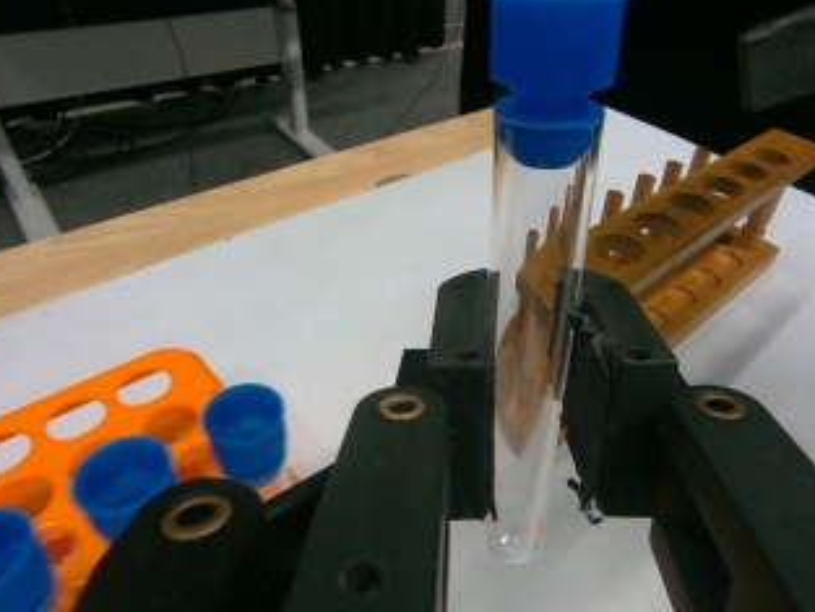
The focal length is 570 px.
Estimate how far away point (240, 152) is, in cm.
174.5
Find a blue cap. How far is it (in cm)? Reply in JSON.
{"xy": [246, 425], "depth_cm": 11.7}
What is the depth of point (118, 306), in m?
0.301
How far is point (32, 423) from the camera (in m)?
0.188
